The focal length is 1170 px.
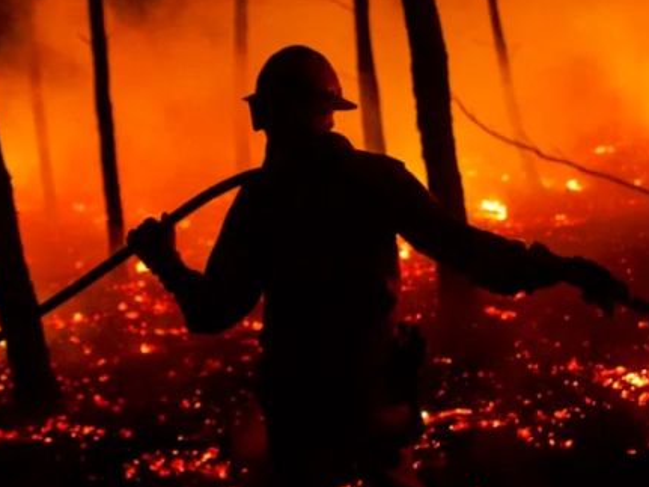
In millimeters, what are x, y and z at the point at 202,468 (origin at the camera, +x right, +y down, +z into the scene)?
(-755, 1387, 7298)

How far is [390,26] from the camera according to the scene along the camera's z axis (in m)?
27.8

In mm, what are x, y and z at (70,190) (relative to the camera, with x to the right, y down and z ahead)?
(-5876, -1220, 26933)

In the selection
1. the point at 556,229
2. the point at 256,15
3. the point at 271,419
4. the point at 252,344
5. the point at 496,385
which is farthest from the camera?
the point at 256,15

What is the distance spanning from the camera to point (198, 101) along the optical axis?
28914 mm

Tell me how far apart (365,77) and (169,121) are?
12.5 m

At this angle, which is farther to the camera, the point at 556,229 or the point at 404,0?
the point at 556,229

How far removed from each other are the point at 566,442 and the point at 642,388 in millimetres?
1178

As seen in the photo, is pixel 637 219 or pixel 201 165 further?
pixel 201 165

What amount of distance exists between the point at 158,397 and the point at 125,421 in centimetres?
87

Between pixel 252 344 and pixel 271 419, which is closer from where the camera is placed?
pixel 271 419

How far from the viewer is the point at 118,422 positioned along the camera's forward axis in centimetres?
843

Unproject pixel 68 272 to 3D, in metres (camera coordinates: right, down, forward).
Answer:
(-4.13, 0.46, 18.85)

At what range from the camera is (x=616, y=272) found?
12.6m

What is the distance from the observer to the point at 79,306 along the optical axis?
1498cm

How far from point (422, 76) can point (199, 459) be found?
3.48 m

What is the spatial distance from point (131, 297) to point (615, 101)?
15733 millimetres

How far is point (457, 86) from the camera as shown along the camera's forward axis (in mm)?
27856

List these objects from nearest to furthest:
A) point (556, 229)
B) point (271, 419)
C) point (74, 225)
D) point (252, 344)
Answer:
point (271, 419) < point (252, 344) < point (556, 229) < point (74, 225)

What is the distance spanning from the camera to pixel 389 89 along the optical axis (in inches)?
1097

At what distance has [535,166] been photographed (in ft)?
77.6

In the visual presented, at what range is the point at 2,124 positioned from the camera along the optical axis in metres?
28.5

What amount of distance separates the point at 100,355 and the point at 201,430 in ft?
12.7
